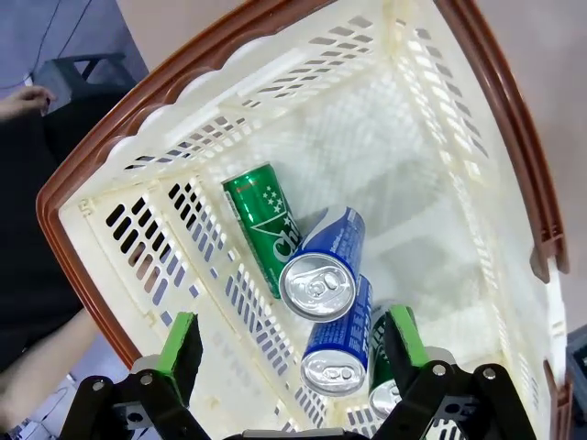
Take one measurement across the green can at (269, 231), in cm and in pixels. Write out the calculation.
Actual size: about 4.7 cm
Opposite edges: (248, 241), (293, 222)
Size in the image = sqrt((293 - 248)^2 + (241 - 222)^2) = 49 px
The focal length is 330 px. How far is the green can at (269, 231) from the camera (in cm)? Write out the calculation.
Depth = focal length * actual size / size in the image = 330 * 4.7 / 49 = 31.7 cm
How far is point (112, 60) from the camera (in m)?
1.23
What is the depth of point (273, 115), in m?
0.30
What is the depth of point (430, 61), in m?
0.16
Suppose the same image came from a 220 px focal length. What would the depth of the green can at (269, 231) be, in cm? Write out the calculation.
Depth = focal length * actual size / size in the image = 220 * 4.7 / 49 = 21.1 cm
